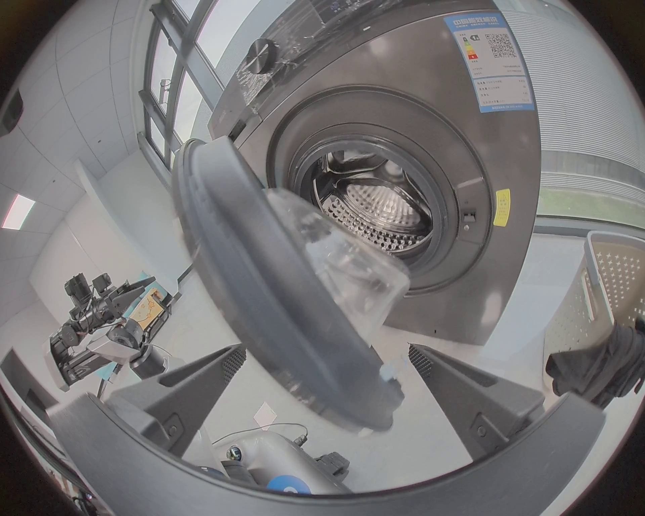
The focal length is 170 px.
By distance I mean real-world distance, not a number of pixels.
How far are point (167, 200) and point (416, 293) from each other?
3758 mm

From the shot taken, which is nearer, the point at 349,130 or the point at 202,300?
the point at 349,130

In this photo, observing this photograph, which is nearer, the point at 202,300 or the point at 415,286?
the point at 415,286

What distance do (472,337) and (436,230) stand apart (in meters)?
0.366

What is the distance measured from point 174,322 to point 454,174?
8.915ft

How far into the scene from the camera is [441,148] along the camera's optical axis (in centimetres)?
15.9

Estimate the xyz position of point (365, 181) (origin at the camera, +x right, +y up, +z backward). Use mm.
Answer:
(147, 265, -561)

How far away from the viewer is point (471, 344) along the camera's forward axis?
0.385 meters

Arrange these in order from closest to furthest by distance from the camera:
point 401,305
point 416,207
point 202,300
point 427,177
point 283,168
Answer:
point 427,177, point 283,168, point 401,305, point 416,207, point 202,300

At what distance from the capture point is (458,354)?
0.406 metres

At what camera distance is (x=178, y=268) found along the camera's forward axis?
2.598m

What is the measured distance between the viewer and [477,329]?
1.065 ft

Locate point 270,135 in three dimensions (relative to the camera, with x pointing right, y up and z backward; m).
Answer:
(-0.094, 0.223, -0.269)

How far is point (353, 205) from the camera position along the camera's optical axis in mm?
629

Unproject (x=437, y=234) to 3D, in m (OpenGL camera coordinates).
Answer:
(0.183, 0.039, -0.247)

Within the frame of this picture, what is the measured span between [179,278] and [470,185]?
3.737 meters

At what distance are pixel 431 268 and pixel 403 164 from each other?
198 mm

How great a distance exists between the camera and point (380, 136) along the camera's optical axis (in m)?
0.191

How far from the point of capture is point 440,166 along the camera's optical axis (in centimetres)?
17.6

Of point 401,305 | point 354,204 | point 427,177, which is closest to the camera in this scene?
point 427,177

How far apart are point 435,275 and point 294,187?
338mm

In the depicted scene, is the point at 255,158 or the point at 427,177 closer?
the point at 427,177

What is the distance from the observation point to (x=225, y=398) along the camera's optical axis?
0.649 metres
